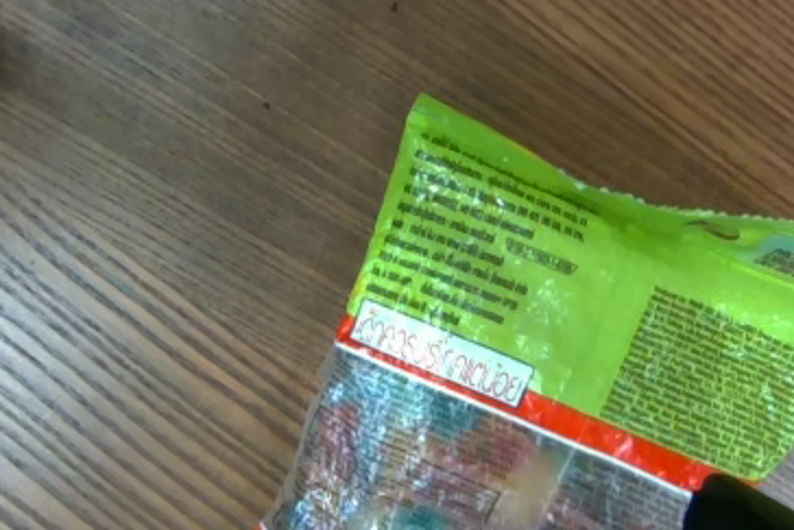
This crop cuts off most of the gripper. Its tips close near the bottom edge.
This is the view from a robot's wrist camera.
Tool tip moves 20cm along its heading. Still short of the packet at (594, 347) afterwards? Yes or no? No.
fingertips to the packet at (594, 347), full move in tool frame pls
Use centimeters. Right: 6.8cm, down: 3.0cm and forward: 8.8cm.
